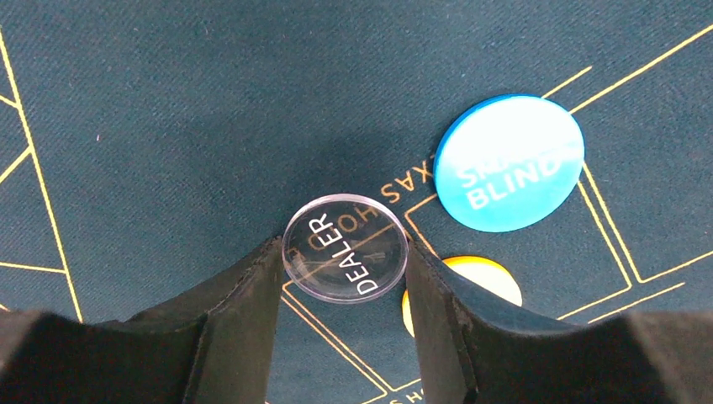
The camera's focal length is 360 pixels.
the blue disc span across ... 0.05 meters
